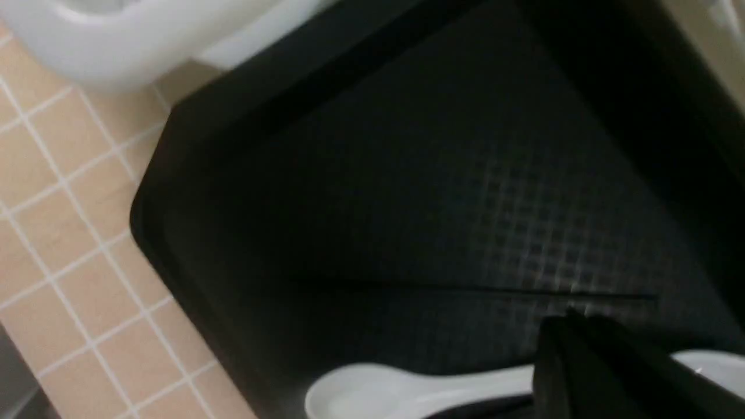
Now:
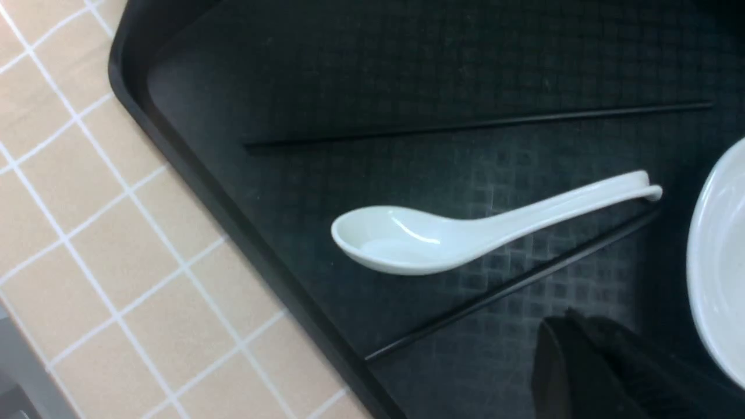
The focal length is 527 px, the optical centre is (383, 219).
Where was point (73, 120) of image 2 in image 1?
[100, 248]
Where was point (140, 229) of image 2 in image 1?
[153, 346]
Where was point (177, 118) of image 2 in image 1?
[187, 255]
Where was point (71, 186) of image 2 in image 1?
[98, 304]
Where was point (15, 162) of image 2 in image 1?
[51, 276]
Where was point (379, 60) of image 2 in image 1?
[365, 220]
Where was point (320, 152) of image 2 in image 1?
[306, 298]
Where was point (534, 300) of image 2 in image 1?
out of view
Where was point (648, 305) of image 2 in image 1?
out of view
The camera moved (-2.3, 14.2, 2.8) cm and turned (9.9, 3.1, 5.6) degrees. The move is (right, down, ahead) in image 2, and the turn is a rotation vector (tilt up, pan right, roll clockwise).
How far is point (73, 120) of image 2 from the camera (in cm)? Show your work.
In image 1: (100, 248)
Lens distortion: small
Without the rotation = (100, 248) rotated by (-9.9, -3.1, -5.6) degrees = (62, 375)
Parallax in y = 375 - 120 = 255 px
Pixels from centre = 375 - 219 = 156 px
Depth = (focal length · move down - pixels from centre · move ahead) / parallax = (527 · 14.2 - 156 · 2.8) / 255 = (7483.4 - 436.8) / 255 = 7046.6 / 255 = 27.6 cm
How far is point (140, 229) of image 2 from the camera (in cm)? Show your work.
In image 1: (153, 346)
Lens distortion: small
Without the rotation = (153, 346) rotated by (-9.9, -3.1, -5.6) degrees = (121, 478)
Parallax in y = 478 - 229 = 249 px
Pixels from centre = 478 - 219 = 259 px
Depth = (focal length · move down - pixels from centre · move ahead) / parallax = (527 · 14.2 - 259 · 2.8) / 249 = (7483.4 - 725.2) / 249 = 6758.2 / 249 = 27.1 cm
